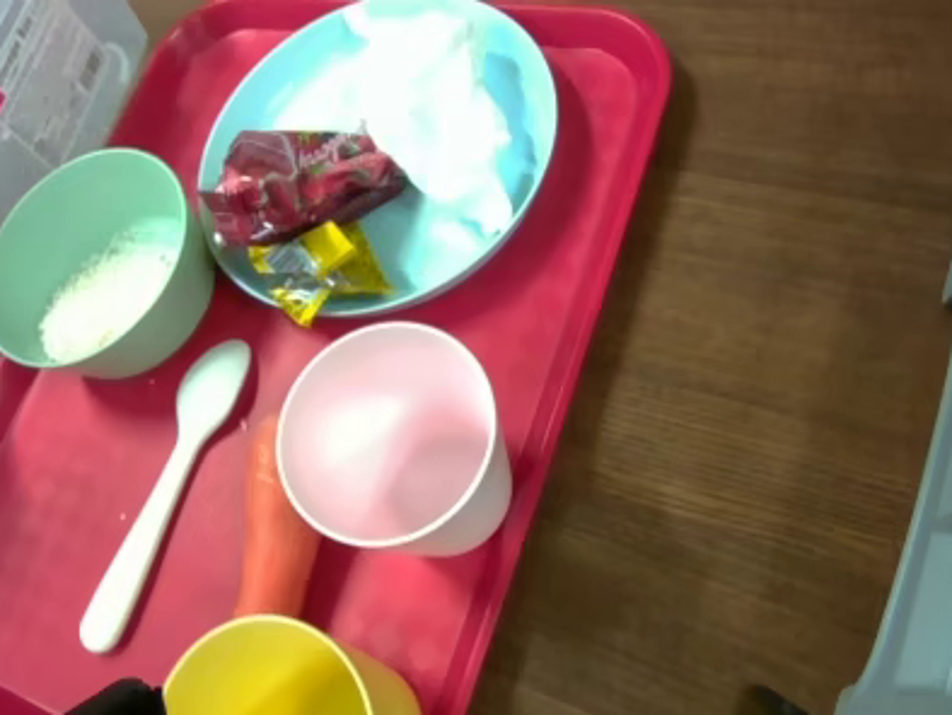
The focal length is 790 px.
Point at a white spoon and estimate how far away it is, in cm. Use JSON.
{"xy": [213, 378], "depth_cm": 37.6}
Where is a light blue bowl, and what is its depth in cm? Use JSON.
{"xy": [428, 245], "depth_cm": 37.0}
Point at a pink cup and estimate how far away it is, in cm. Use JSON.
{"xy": [390, 448], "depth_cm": 32.8}
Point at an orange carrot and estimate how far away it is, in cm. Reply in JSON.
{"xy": [279, 535], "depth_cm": 31.5}
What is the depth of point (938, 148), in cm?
32.1
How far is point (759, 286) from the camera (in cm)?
32.5
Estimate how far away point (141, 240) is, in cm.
41.7
